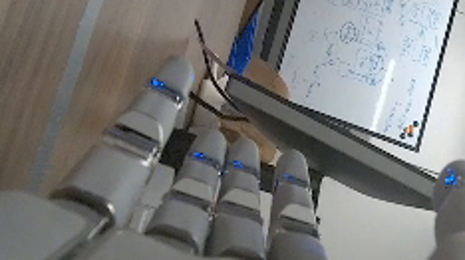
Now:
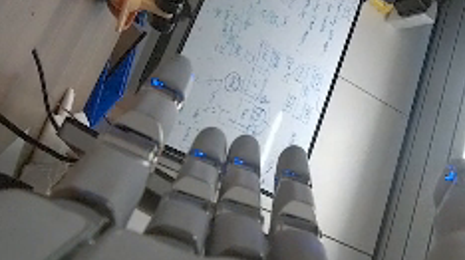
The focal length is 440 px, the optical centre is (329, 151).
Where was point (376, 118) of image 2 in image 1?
out of view
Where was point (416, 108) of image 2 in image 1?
out of view
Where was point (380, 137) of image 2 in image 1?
out of view
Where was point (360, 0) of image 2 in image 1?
out of view
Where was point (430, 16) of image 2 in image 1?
out of view
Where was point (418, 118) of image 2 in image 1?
out of view
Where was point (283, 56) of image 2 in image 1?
out of view
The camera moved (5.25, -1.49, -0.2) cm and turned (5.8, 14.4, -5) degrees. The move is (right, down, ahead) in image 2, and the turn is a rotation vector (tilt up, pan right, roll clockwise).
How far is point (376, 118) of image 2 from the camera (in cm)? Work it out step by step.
In image 1: out of view, so can't triangulate
Estimated depth ≈ 253.7 cm
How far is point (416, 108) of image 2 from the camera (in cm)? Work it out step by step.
In image 1: out of view, so can't triangulate
Estimated depth ≈ 260.9 cm
